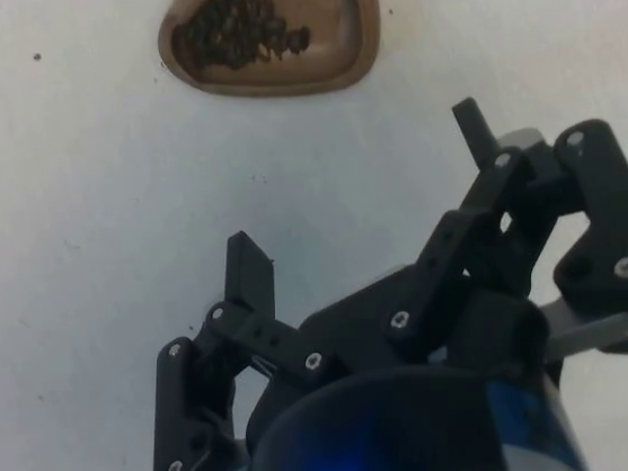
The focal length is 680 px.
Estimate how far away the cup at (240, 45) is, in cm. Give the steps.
True span ≈ 9.5 cm
Endpoints: (158, 45), (378, 45)
Span in the image = 378 - 158 = 220 px
Distance = focal length * true span / span in the image = 680 * 9.5 / 220 = 29.4 cm
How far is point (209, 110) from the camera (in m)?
0.339
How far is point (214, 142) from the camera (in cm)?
35.0
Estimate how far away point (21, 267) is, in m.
0.407
